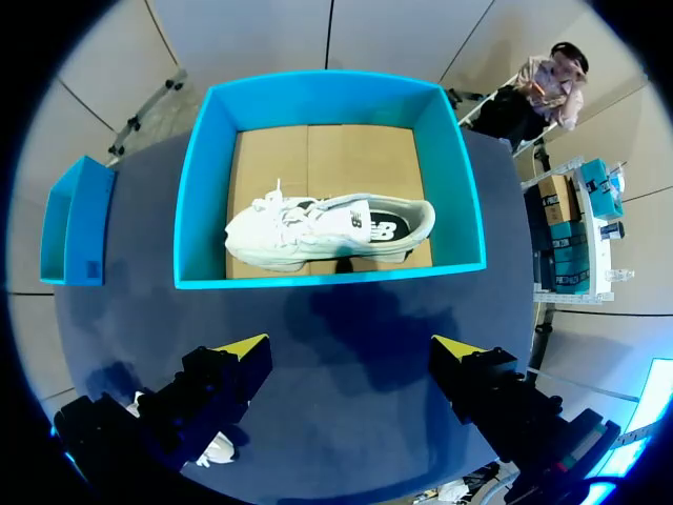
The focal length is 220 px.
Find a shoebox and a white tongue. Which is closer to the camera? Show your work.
Shoebox: pixel (246, 110), depth ≈ 29.0 cm
White tongue: pixel (349, 220), depth ≈ 25.6 cm
Comparison: 25.6 < 29.0
Closer to the camera: white tongue
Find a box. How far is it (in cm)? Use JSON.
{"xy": [321, 97], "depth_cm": 29.2}
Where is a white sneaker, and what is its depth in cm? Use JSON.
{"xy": [279, 234], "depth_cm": 26.0}
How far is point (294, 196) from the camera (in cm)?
35.2
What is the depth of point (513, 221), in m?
0.417
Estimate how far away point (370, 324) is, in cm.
35.5
